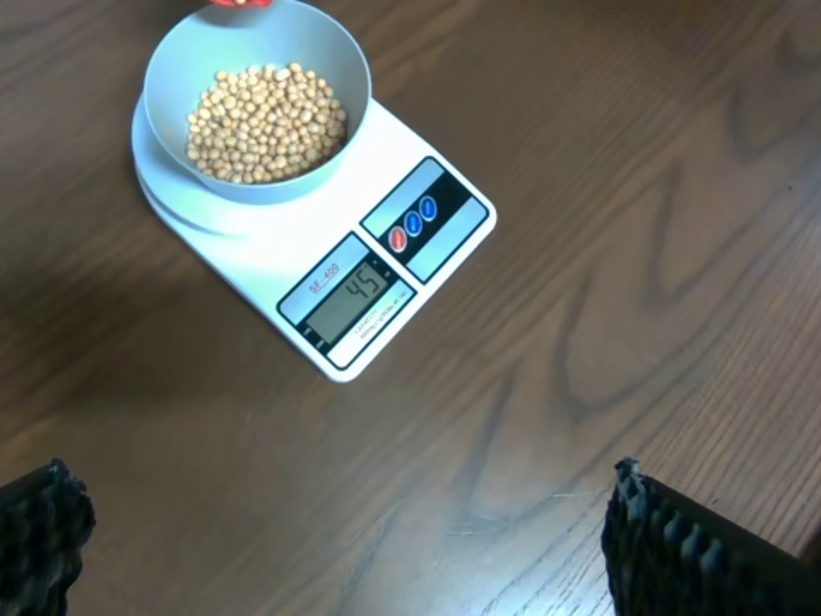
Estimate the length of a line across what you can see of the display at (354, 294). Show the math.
True size ≈ 5.2 cm
Opposite edges: (316, 333), (376, 273)
Apparent size = sqrt((376 - 316)^2 + (333 - 273)^2) = 85 px
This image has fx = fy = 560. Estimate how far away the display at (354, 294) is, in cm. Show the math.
Distance from the camera = focal length * true size / apparent size = 560 * 5.2 / 85 = 34.3 cm
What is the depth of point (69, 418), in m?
0.322
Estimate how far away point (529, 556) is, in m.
0.314
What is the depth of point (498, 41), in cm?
41.4
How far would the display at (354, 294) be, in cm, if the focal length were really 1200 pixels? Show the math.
Distance from the camera = focal length * true size / apparent size = 1200 * 5.2 / 85 = 73.4 cm
